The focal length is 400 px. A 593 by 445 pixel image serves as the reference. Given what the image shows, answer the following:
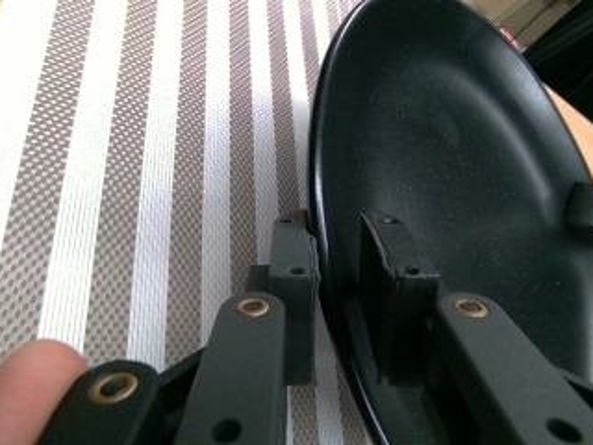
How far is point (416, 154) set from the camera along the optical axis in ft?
0.58

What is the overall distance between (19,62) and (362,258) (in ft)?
0.40

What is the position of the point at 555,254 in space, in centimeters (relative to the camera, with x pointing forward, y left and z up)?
(20.6, -13.4, -1.7)

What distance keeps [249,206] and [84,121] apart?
6.5 centimetres

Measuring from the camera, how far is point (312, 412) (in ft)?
0.48

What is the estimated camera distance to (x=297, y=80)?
20.7cm

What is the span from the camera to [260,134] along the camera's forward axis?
17.8cm

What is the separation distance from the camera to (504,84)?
21.4 centimetres

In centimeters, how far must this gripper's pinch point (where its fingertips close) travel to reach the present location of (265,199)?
6.2

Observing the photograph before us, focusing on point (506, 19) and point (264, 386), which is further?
point (506, 19)

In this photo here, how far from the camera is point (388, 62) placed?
175 millimetres

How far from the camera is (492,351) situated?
0.06m

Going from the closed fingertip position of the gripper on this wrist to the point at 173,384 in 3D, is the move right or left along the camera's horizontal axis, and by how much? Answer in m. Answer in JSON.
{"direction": "left", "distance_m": 0.031}

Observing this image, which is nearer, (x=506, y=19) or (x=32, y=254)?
(x=32, y=254)

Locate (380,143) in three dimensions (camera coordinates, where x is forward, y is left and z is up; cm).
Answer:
(16.5, -3.5, 3.2)

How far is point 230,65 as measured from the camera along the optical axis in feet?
0.59

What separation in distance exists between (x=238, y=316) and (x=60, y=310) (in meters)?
0.07

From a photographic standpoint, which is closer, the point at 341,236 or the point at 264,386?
the point at 264,386

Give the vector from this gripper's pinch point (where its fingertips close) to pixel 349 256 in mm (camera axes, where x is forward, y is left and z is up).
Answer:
(-5, -3, -3)

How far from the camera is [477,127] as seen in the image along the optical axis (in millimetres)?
207

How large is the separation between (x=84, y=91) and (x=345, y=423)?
153 mm

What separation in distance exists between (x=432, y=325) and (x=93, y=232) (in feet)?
0.33

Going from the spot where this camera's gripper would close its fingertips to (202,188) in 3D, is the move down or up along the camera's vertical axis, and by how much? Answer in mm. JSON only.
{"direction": "up", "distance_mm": 19}

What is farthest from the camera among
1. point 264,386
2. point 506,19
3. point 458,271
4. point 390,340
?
point 506,19

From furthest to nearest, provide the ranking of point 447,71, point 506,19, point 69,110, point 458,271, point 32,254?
point 506,19 > point 447,71 > point 458,271 > point 69,110 > point 32,254

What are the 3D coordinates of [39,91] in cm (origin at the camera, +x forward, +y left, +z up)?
(12.7, 8.1, 4.2)

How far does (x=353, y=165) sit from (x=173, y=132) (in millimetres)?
68
